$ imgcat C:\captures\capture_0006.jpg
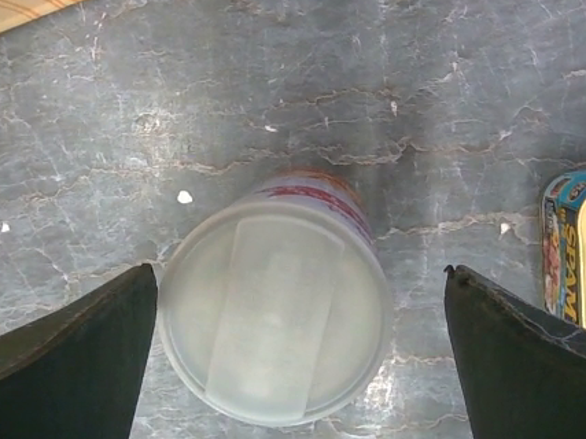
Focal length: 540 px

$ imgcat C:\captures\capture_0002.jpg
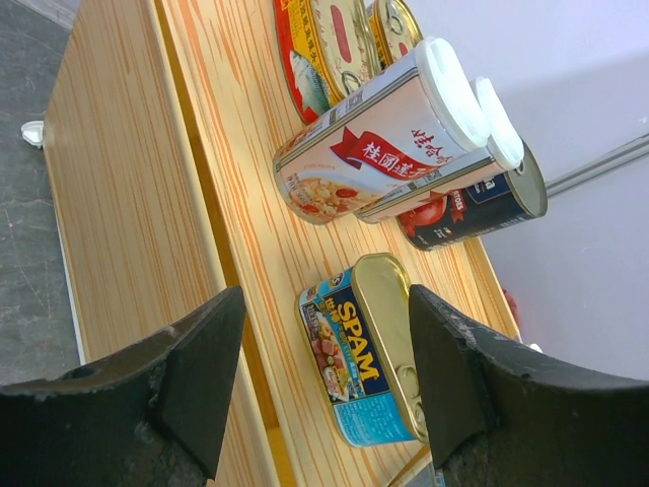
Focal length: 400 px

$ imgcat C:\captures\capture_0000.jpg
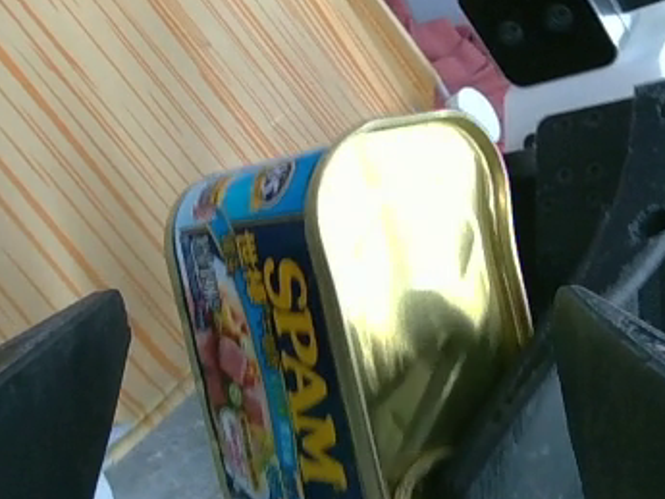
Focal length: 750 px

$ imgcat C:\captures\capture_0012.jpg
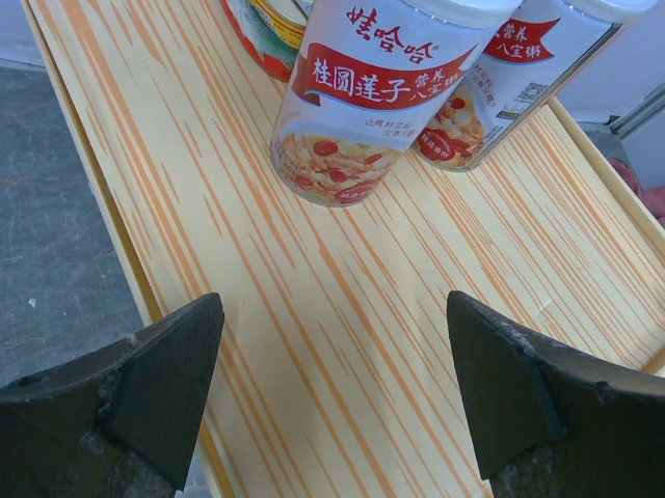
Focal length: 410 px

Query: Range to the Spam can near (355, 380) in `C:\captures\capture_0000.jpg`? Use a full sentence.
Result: The camera is separated from the Spam can near (355, 380) in `C:\captures\capture_0000.jpg` by 12.4 cm.
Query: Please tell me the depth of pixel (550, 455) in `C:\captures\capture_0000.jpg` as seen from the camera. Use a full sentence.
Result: Pixel (550, 455) in `C:\captures\capture_0000.jpg` sits 14.4 cm from the camera.
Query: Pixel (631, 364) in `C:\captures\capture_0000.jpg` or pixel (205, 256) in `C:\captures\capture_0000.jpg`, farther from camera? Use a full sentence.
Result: When pixel (631, 364) in `C:\captures\capture_0000.jpg` and pixel (205, 256) in `C:\captures\capture_0000.jpg` are compared by camera distance, the farther is pixel (205, 256) in `C:\captures\capture_0000.jpg`.
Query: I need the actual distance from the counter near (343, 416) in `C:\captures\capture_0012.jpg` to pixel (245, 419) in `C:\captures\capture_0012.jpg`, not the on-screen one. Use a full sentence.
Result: From the counter near (343, 416) in `C:\captures\capture_0012.jpg` to pixel (245, 419) in `C:\captures\capture_0012.jpg` it is 4.0 cm.
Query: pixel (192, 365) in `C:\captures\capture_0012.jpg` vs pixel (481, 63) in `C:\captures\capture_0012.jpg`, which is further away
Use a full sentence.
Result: In terms of distance to the camera, between pixel (192, 365) in `C:\captures\capture_0012.jpg` and pixel (481, 63) in `C:\captures\capture_0012.jpg` the larger belongs to pixel (481, 63) in `C:\captures\capture_0012.jpg`.
